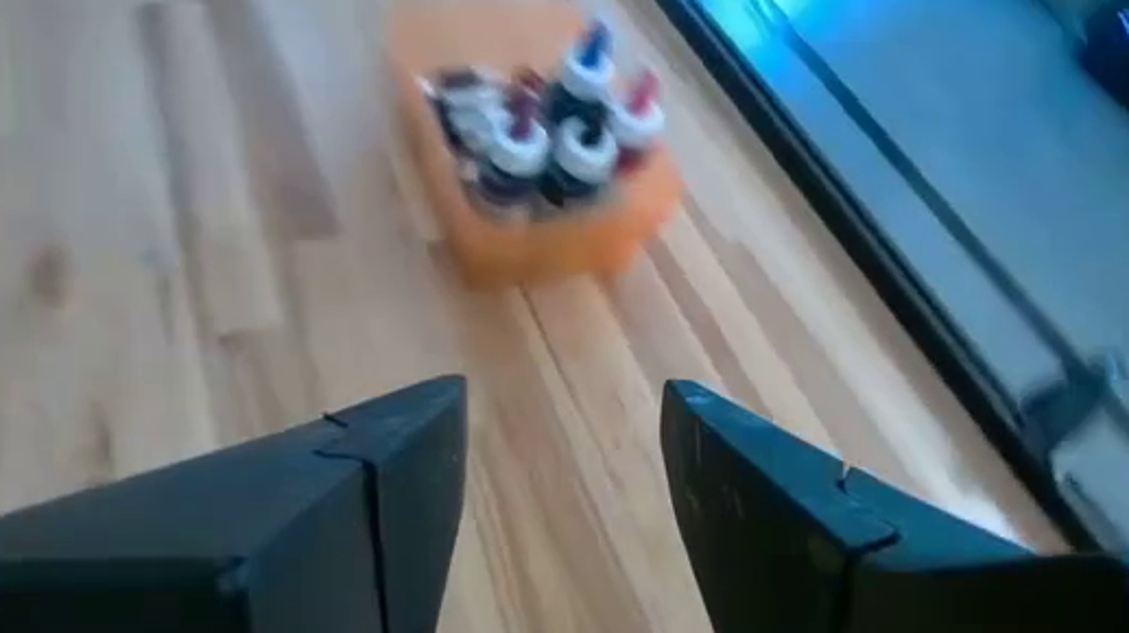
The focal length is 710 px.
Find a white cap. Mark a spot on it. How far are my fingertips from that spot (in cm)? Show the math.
Where the fingertips would meet: at (575, 409), depth ≈ 10.9 cm
White cap: at (588, 162), depth ≈ 34.8 cm
Forward = object depth − fingertip depth = 34.8 − 10.9 = 23.9 cm
Right of the fingertips ≈ 3.0 cm
Down from the fingertips ≈ -8.0 cm
Straight-line distance = √(forward² + right² + down²) = √(23.9² + 3.0² + (-8.0)²) = 25.4 cm
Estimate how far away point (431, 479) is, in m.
0.084
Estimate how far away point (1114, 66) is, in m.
2.291
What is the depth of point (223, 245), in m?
0.394
